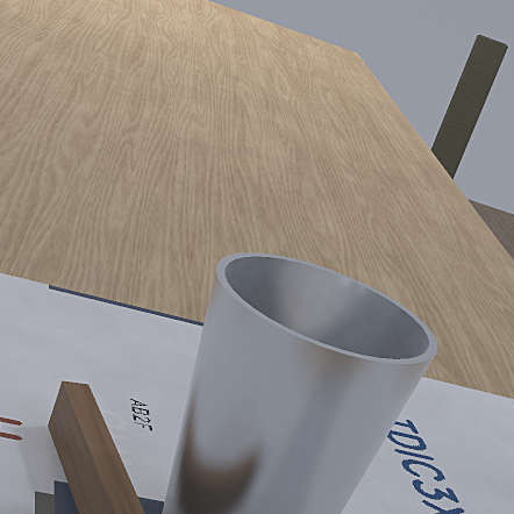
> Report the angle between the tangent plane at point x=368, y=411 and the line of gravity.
Approx. 7 degrees
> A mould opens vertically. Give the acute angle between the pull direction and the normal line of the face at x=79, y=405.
Approx. 1 degree
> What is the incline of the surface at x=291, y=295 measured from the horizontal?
Approx. 83 degrees
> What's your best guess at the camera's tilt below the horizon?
Approx. 17 degrees
